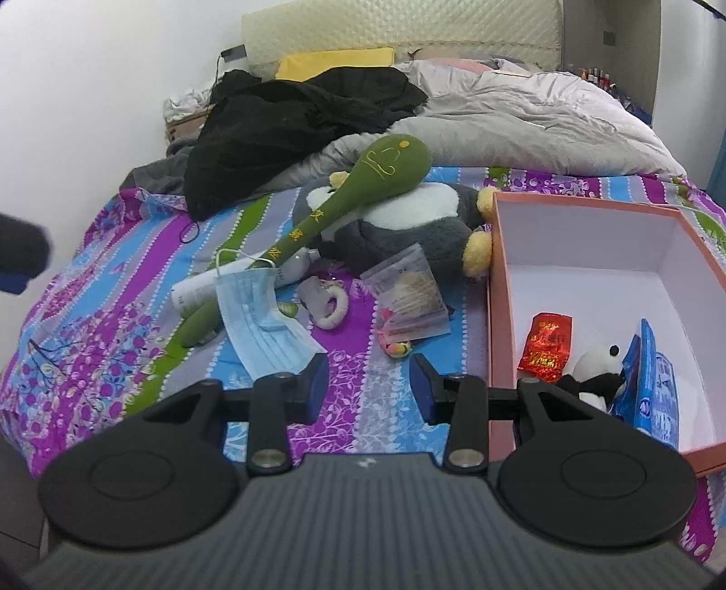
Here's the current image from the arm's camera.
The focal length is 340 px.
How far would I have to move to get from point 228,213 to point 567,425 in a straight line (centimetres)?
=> 71.9 cm
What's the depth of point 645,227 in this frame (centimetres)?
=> 35.6 cm
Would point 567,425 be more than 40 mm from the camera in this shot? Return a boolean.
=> true
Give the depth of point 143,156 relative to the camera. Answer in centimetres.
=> 141.6 cm
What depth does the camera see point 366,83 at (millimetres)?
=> 868 mm
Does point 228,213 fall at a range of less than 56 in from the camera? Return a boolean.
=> true
